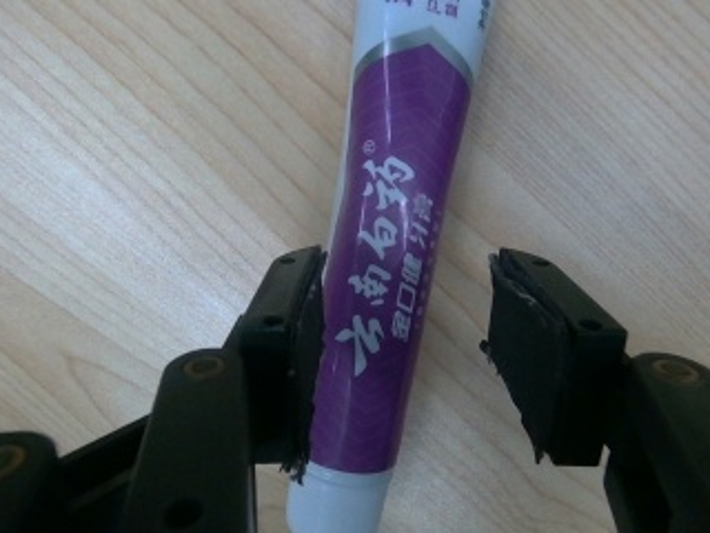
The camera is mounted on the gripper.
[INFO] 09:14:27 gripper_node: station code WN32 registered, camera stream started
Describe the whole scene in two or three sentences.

A purple and white tube with Chinese lettering lies on a light wood-grain surface, with its white cap toward the bottom of the photo. Two black gripper fingers reach in from the lower left and lower right, one on each side of the tube.

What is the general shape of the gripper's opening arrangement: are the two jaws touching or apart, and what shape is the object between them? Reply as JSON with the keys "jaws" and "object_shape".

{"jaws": "apart", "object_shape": "long tube"}

I wonder if the surface at (688, 169) is further away from the camera than the surface at (140, 498).

Yep.

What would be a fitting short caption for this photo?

Toothpaste tube between gripper jaws

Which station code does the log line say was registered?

The registered station code is WN32.

i need the depth for the purple-and-white plastic toothpaste tube at (396, 276)
No need to be exact. Reply in plain English.

Relative to the camera, the purple-and-white plastic toothpaste tube at (396, 276) sits at a depth of 12 centimeters.

